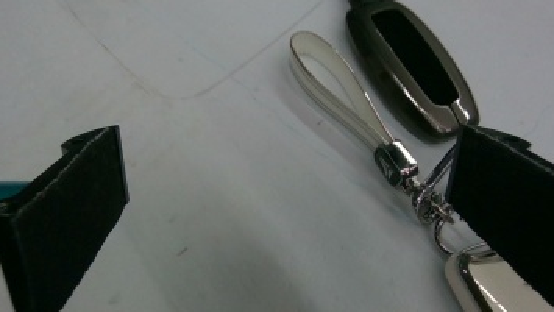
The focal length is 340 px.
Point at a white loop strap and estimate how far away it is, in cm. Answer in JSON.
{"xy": [358, 116], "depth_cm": 15.4}
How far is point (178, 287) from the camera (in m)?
0.14
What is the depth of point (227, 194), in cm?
15.4
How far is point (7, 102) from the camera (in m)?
0.19
